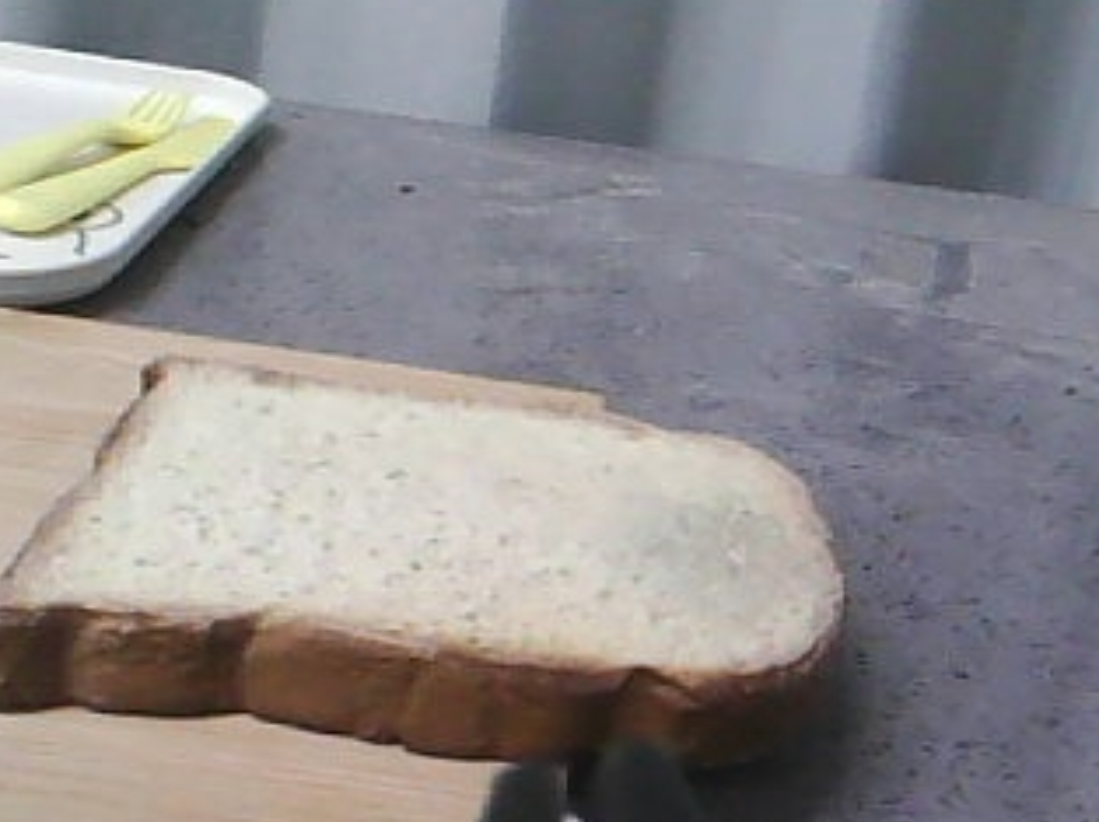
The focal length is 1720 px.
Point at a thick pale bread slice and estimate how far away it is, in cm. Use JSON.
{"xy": [463, 578], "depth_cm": 28.9}
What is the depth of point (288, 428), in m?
0.34
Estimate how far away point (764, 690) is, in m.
0.27
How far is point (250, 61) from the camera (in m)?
0.77
